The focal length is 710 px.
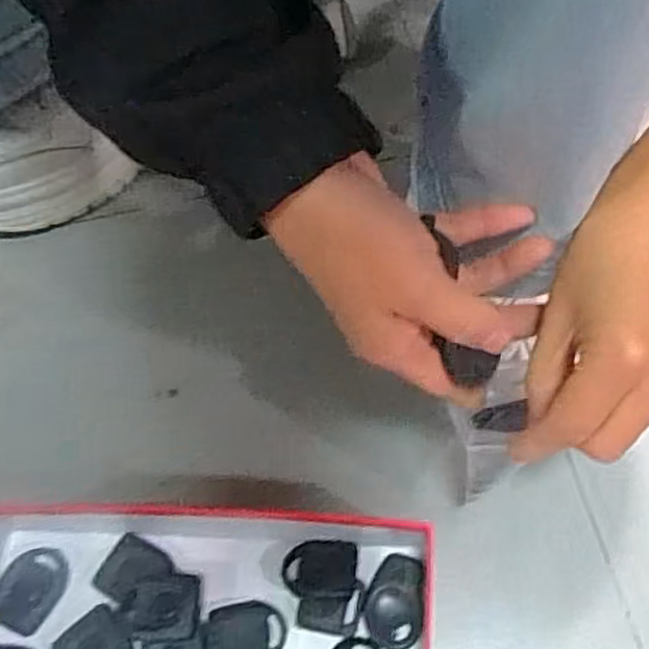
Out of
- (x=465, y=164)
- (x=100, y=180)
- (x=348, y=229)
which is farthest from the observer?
(x=100, y=180)

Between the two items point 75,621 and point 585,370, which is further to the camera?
point 75,621

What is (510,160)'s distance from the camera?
0.861ft

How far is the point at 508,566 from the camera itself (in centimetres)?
39.4

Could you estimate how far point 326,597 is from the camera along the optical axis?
0.39 m

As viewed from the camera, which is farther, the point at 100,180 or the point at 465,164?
the point at 100,180

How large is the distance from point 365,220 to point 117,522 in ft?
0.86

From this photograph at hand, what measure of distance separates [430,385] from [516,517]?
16.1cm

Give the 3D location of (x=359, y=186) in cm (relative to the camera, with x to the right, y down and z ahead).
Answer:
(1.3, -4.5, 22.9)

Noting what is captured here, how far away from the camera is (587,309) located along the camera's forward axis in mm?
254

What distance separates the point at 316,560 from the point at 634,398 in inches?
8.40

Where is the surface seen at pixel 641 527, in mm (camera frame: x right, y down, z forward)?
(182, 116, 387)

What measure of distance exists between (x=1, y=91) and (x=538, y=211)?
1.000 feet

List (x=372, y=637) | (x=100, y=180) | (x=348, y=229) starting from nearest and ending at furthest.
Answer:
1. (x=348, y=229)
2. (x=372, y=637)
3. (x=100, y=180)

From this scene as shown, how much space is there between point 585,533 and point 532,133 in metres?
0.25

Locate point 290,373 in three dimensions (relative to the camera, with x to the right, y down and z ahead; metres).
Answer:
(-0.018, 0.029, 0.450)

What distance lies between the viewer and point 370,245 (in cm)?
23.4

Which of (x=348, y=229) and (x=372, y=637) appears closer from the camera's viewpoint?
(x=348, y=229)

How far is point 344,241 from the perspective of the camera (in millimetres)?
233

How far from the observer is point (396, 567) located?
388 millimetres

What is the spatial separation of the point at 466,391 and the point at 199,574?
0.631ft

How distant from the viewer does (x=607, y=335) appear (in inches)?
9.41

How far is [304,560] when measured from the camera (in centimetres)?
39.7
